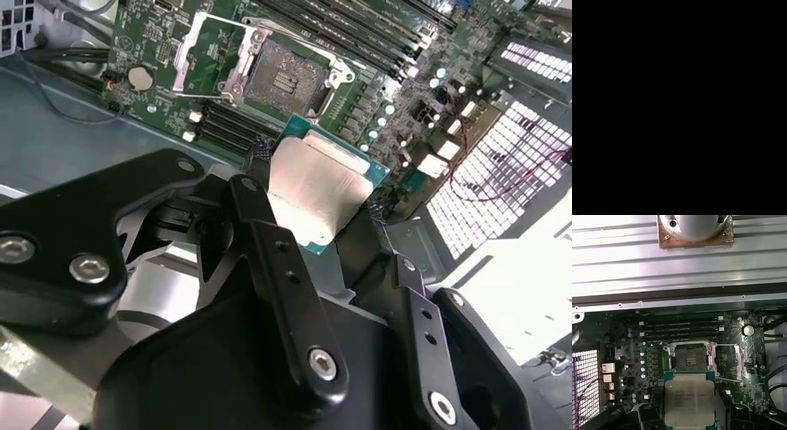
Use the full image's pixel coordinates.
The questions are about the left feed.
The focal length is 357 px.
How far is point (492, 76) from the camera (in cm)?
29.4
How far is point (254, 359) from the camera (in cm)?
6.5
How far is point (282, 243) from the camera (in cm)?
8.8
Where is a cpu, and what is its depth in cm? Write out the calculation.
Location: (317, 192)
Opposite edges: (270, 161), (356, 213)
Size in the image = sqrt((356 - 270)^2 + (213 - 161)^2) = 100 px
Physical size ≈ 4.2 cm
Depth = focal length * physical size / size in the image = 357 * 4.2 / 100 = 15.0 cm
